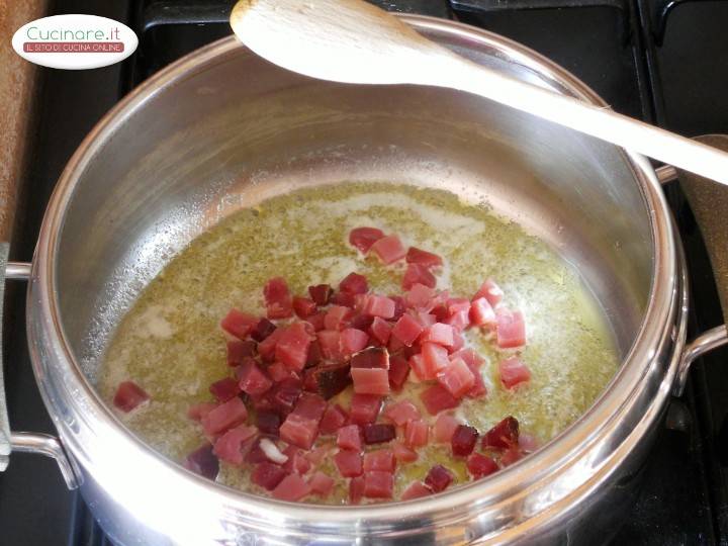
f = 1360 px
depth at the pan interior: 0.486 metres.
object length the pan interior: 0.190 metres.
